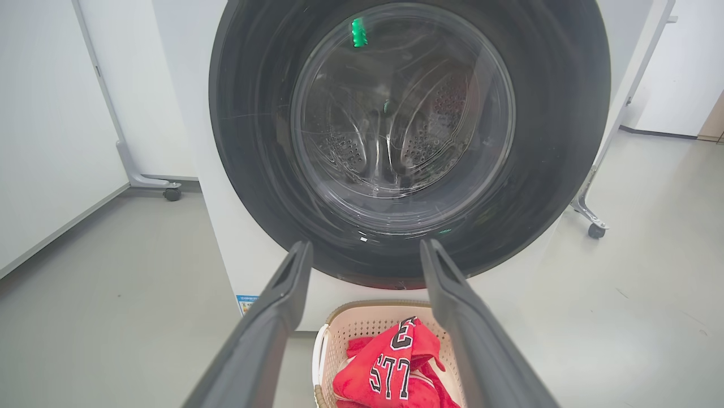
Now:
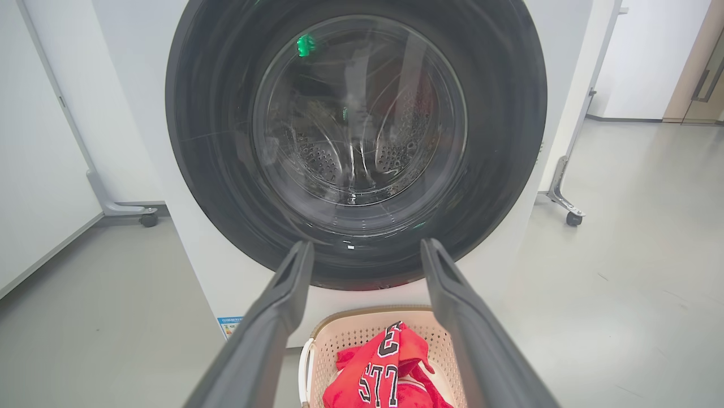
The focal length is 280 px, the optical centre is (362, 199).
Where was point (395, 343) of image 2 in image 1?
[408, 337]
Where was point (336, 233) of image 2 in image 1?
[359, 227]
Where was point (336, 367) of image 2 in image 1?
[346, 355]
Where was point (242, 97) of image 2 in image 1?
[283, 80]
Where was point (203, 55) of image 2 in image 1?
[250, 35]
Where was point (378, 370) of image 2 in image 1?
[390, 362]
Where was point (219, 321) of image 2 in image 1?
[238, 298]
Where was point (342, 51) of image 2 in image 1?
[387, 41]
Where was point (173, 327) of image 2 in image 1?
[191, 299]
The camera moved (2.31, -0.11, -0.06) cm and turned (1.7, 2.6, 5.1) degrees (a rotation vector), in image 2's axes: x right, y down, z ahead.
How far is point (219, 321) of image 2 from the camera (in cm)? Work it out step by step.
Match in image 1: (238, 298)
Lens distortion: small
With the camera's turn undone = (238, 298) rotated by (-1.7, -2.6, -5.1) degrees = (231, 321)
Disparity in x = 231 - 219 = 12 px
Pixels from centre = 231 - 362 = -131 px
Depth = (focal length * move right - pixels from centre * move ahead) / disparity = (280 * 2.31 - (-131) * (-0.06)) / 12 = (646.8 - 7.86) / 12 = 638.94 / 12 = 53.2 cm
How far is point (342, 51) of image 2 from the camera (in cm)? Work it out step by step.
Match in image 1: (387, 41)
Lens distortion: small
With the camera's turn undone = (387, 41) rotated by (-1.7, -2.6, -5.1) degrees = (360, 51)
Disparity in x = 360 - 342 = 18 px
Pixels from centre = 360 - 362 = -2 px
Depth = (focal length * move right - pixels from centre * move ahead) / disparity = (280 * 2.31 - (-2) * (-0.06)) / 18 = (646.8 - 0.12) / 18 = 646.68 / 18 = 35.9 cm
